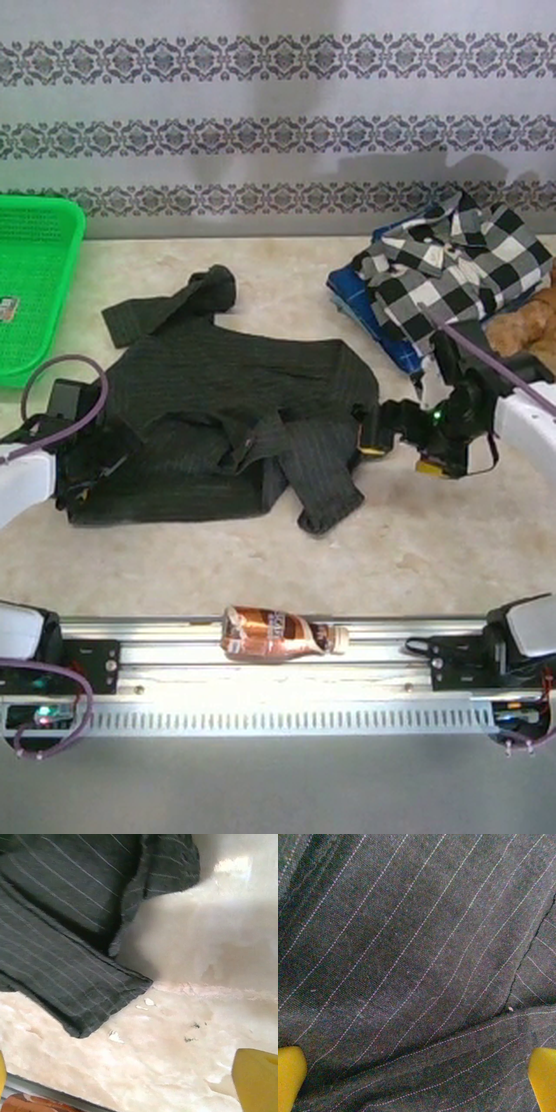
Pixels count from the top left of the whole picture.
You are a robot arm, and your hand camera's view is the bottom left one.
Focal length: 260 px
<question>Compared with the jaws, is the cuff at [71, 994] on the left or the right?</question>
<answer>Left for the cuff at [71, 994].</answer>
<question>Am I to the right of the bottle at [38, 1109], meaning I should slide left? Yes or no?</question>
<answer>yes</answer>
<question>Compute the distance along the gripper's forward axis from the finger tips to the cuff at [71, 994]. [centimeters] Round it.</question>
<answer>Roughly 11 cm ahead of the tips.</answer>
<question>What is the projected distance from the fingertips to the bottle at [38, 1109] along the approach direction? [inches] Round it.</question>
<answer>5 in or so.</answer>
